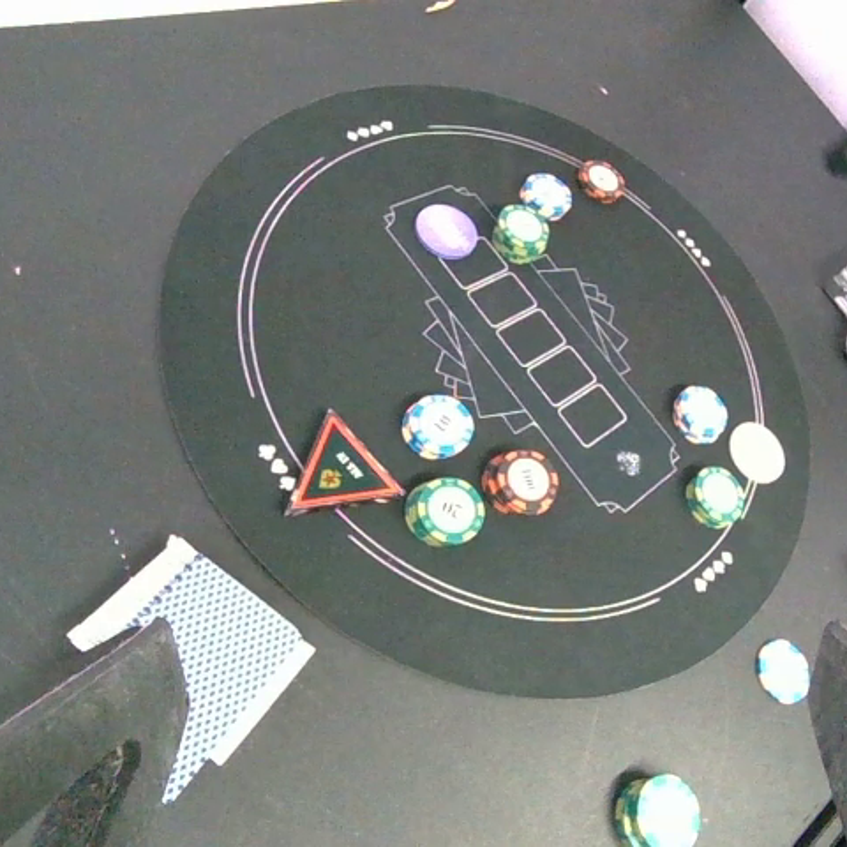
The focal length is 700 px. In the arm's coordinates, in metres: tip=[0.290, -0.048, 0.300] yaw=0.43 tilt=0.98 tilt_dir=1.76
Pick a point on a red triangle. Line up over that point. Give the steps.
Red triangle: at (343, 475)
Going straight down, the gripper lands at: (298, 760)
Offset right in the picture ≈ 0.004 m
Offset up in the picture ≈ 0.148 m
Picture right, in the arm's axes = (cos(yaw), sin(yaw)) = (cos(0.43), sin(0.43)) = (0.909, 0.417)
Picture up, in the arm's axes = (-sin(yaw), cos(yaw)) = (-0.417, 0.909)
Move = offset right × picture right + offset up × picture up = 0.004 × (0.909, 0.417) + 0.148 × (-0.417, 0.909) = (-0.058, 0.136) m
Target = tip + move = (0.290, -0.048) + (-0.058, 0.136) = (0.232, 0.088) m
Length of the move = √((-0.058)² + 0.136²) = 0.148 m
Already lined up (within 0.02 m)? 0.148 ≥ 0.02, so no
